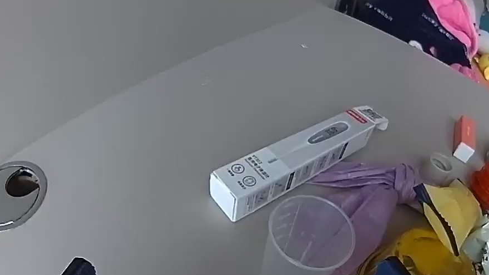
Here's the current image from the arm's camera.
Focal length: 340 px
### Suppose a toy car drives from the purple bag @ (357, 193) straight to the photo's right side. Does it have to cross the middle of the photo?
A: no
B: yes
A

### In an unaltered print of this photo, which half, right or left, should you tell a friend to check for the part of the purple bag @ (357, 193)?
A: right
B: left
A

